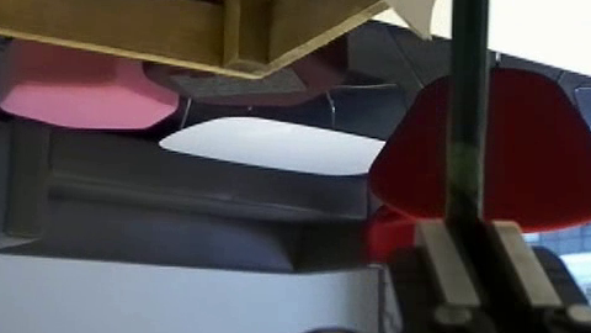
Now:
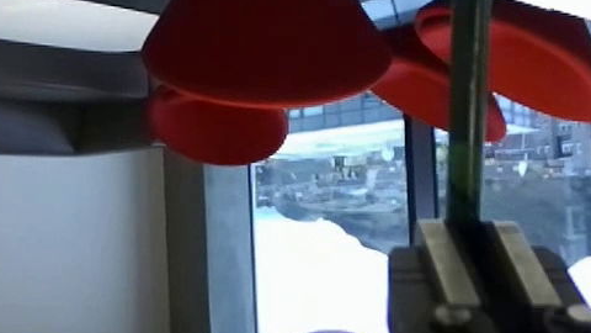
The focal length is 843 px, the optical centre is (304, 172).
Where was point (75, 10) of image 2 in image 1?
[306, 136]
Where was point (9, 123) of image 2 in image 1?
[236, 241]
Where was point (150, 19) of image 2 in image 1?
[377, 144]
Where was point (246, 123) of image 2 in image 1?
hidden
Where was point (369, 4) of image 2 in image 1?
out of view
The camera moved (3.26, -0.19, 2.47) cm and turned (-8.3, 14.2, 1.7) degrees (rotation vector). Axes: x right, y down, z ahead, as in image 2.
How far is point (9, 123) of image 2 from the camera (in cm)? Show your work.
Same point in image 1: (236, 241)
Lens distortion: small
Corrected for the turn = (236, 241) rotated by (8.3, -14.2, -1.7) degrees = (17, 124)
Disparity in x = 17 - 9 = 8 px, too small to triangulate
Depth by eye ≈ 428.8 cm
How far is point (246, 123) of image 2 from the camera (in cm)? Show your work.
Same point in image 1: hidden, so can't triangulate
Depth by eye ≈ 401.2 cm
